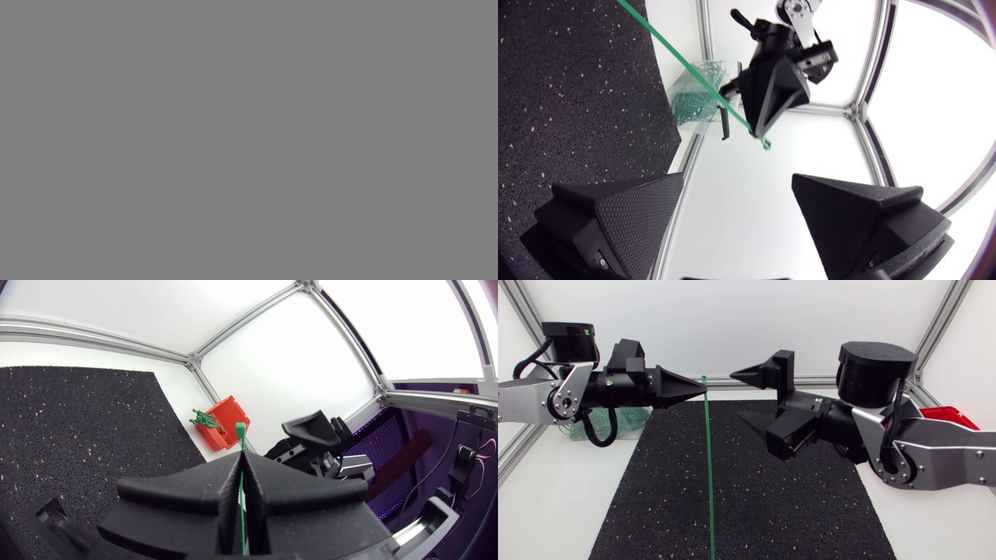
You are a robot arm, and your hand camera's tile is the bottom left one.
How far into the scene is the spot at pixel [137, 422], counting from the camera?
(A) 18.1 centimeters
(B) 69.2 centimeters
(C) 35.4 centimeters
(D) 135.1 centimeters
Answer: C
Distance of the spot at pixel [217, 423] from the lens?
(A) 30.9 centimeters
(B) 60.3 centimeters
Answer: B
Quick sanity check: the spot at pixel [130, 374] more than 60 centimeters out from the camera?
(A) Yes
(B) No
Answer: B
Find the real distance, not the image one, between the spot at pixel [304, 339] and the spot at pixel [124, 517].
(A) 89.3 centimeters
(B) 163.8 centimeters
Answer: A
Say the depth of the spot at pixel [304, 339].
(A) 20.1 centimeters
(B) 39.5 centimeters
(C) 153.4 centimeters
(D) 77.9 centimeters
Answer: D
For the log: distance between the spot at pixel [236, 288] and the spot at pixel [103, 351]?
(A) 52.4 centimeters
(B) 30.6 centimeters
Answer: A
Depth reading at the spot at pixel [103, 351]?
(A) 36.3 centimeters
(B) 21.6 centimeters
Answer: A
